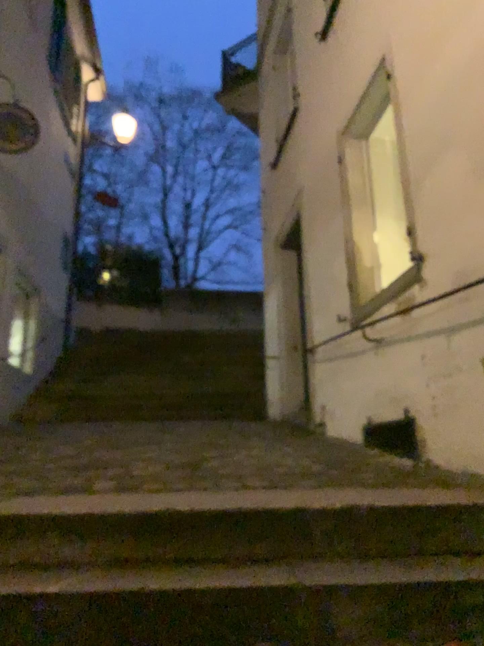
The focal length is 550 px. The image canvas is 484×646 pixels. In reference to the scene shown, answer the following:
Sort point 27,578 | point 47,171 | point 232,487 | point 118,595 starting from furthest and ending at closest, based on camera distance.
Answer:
point 47,171 > point 232,487 > point 27,578 > point 118,595

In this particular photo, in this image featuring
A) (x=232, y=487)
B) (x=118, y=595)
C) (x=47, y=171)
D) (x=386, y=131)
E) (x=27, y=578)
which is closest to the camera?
(x=118, y=595)

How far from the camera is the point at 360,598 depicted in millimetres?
1469

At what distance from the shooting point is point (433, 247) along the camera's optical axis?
9.36 feet

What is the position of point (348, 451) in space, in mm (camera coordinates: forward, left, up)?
(3316, -649, -823)

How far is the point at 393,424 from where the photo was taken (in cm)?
322

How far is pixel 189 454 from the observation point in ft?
10.5

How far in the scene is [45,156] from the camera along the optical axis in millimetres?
3463

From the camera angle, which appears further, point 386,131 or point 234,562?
point 386,131

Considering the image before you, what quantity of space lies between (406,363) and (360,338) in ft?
2.48

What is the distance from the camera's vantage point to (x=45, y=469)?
2611 mm

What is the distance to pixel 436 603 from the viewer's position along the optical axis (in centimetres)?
148

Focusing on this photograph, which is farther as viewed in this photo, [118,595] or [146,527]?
[146,527]

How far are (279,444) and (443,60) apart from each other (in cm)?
249

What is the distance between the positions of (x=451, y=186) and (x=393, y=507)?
1653 millimetres

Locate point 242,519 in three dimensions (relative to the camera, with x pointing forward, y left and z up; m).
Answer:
(1.75, 0.00, -0.65)

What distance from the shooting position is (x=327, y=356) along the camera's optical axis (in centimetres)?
461

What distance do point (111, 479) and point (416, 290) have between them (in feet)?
6.20

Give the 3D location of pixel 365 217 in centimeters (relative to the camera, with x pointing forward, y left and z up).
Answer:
(436, -99, 79)

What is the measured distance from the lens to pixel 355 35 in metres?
4.14

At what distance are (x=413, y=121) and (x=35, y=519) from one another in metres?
2.78

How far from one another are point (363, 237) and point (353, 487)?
2.62 meters
